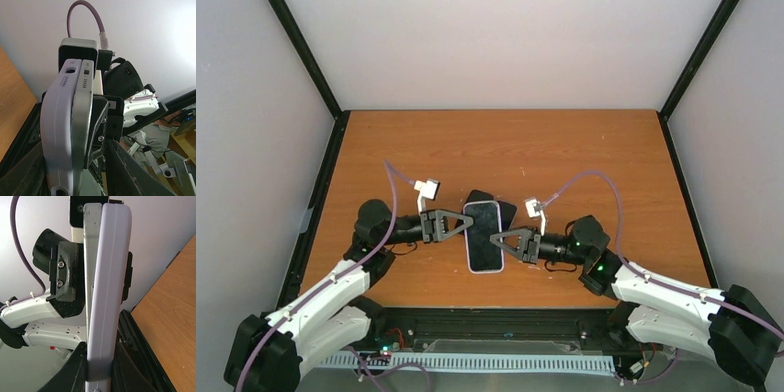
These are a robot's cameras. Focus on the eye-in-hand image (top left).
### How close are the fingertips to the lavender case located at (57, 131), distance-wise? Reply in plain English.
Distance from the claw tips to the lavender case located at (57, 131) is estimated at 2.5 centimetres.

